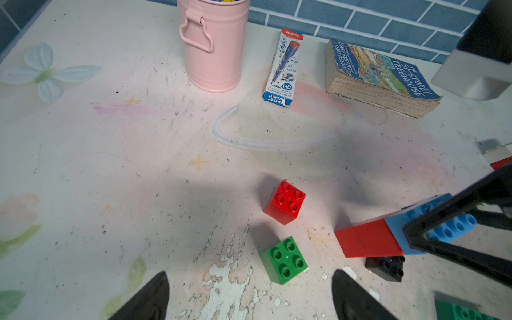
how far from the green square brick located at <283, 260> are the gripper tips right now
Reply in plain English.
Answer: Right now, the green square brick located at <283, 260> is 0.095m from the gripper tips.
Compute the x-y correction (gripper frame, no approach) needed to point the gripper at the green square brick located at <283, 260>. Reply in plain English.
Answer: Aligning the claw with the green square brick located at <283, 260> in the end effector's frame takes 0.033m right and 0.066m down.
